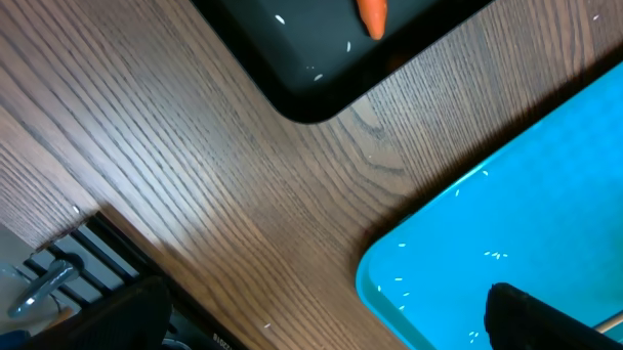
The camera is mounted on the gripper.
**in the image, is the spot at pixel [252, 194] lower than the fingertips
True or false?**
False

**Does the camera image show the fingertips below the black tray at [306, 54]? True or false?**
True

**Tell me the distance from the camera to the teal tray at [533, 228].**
29.5 cm

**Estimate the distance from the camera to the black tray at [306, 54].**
21.0 cm

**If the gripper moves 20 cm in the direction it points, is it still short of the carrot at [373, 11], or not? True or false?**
False

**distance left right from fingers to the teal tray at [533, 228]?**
18.3 cm to the right

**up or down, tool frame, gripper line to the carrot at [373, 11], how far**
7.4 cm up

